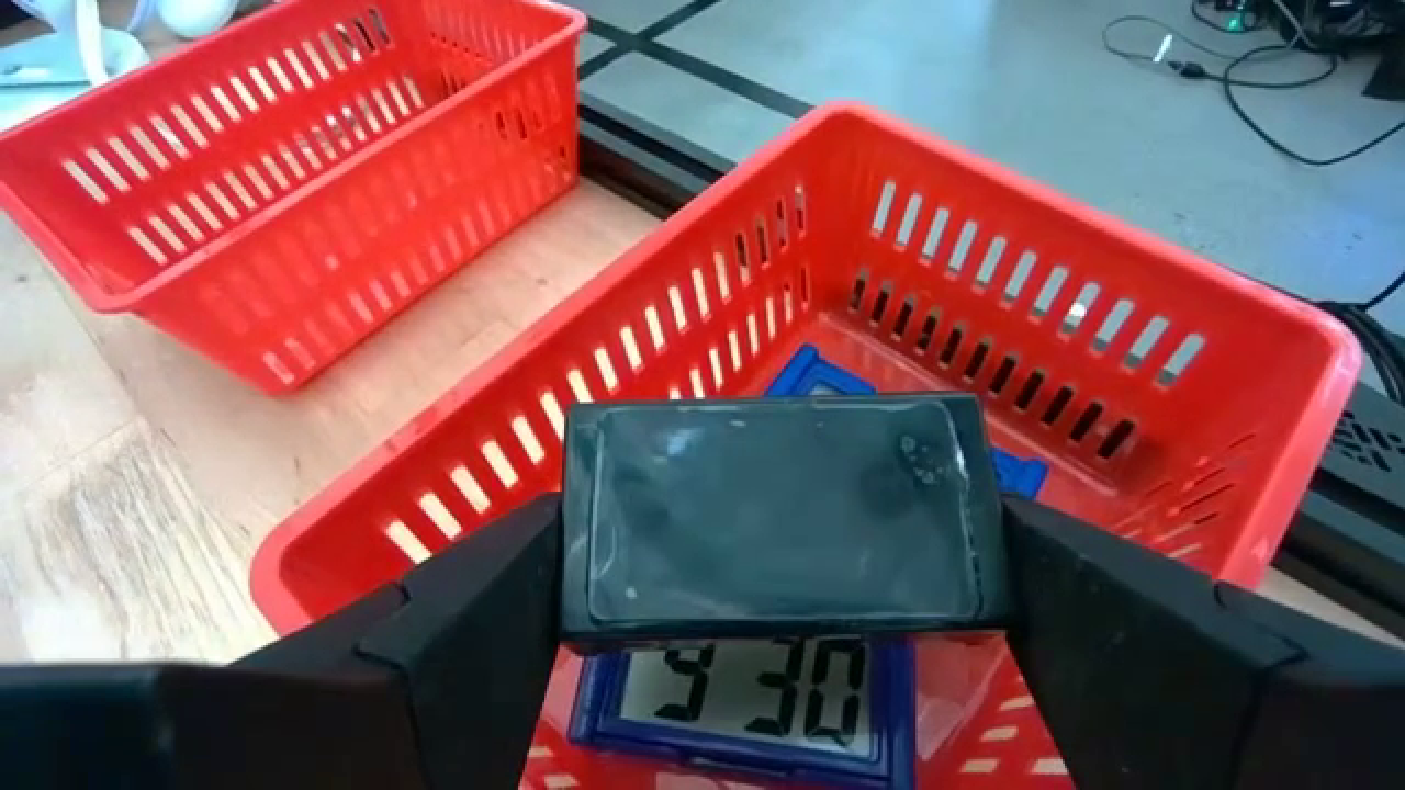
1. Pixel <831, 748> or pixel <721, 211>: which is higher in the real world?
Pixel <721, 211>
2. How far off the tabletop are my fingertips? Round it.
0.05 metres
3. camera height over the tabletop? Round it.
0.15 metres
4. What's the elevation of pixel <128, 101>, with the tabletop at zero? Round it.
0.05 metres
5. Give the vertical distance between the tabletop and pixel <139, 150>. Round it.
0.04 metres
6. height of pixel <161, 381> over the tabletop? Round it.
0.00 metres
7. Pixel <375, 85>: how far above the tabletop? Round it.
0.02 metres
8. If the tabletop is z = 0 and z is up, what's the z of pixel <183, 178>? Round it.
0.03 metres
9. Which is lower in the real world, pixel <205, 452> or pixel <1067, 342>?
Pixel <205, 452>
